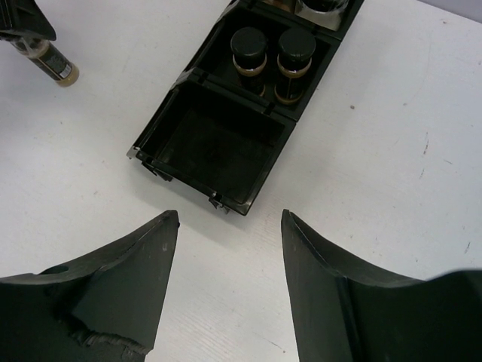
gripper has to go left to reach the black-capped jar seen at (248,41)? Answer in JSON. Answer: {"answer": false}
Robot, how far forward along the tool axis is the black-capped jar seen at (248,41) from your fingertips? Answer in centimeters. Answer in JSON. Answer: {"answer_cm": 24.7}
